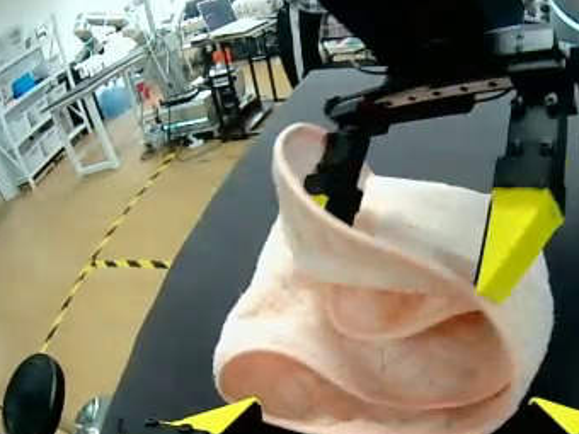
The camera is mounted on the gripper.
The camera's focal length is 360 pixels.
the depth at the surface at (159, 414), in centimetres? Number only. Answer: 21.5
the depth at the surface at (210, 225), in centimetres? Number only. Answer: 37.1
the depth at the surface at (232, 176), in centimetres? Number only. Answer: 44.0
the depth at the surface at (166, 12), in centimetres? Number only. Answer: 230.4
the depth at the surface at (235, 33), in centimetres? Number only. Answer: 181.2
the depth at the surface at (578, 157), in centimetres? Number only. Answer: 33.7
